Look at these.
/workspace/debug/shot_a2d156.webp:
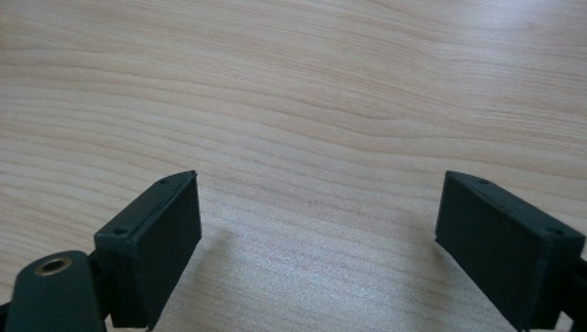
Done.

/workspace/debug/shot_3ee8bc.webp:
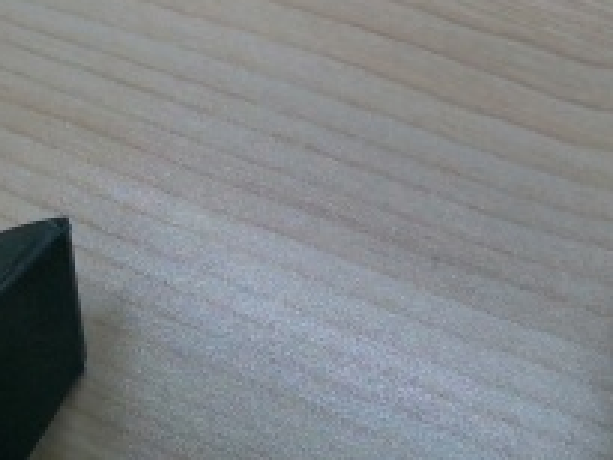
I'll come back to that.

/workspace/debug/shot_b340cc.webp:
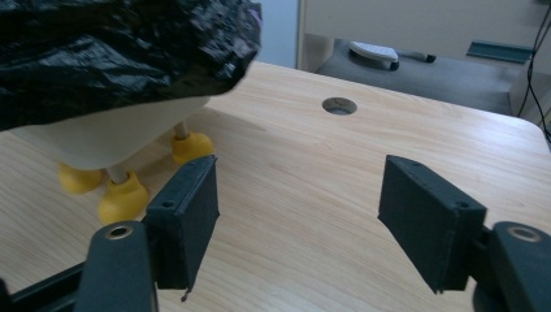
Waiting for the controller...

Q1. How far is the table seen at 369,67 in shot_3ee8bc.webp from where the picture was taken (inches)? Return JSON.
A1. {"result_in": 4.8}

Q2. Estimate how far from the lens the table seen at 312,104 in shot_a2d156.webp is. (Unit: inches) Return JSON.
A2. {"result_in": 5.7}

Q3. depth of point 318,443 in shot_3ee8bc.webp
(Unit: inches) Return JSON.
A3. {"result_in": 3.8}

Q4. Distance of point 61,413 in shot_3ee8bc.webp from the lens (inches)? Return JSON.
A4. {"result_in": 3.9}

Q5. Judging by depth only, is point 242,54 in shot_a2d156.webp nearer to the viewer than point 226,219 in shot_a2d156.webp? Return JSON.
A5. {"result": false}

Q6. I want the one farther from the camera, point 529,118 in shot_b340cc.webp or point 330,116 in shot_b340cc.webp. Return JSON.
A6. {"result": "point 529,118 in shot_b340cc.webp"}

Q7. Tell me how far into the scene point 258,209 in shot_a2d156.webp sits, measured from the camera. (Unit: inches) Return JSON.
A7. {"result_in": 4.6}

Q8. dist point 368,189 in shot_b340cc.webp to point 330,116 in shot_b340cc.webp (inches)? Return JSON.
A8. {"result_in": 5.2}

